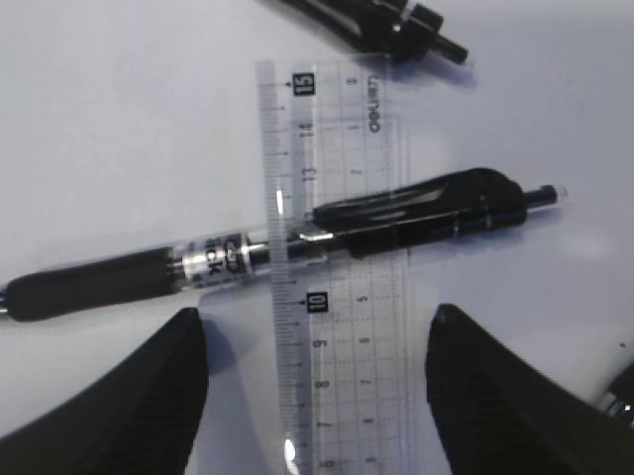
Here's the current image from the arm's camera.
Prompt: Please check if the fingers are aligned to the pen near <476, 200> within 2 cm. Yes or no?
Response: No.

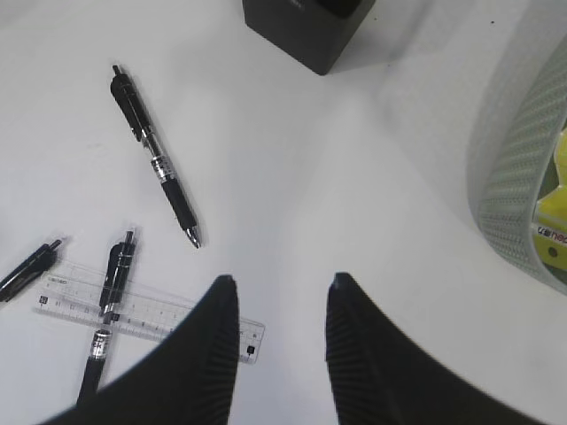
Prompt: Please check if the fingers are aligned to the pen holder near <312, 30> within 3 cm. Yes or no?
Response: No.

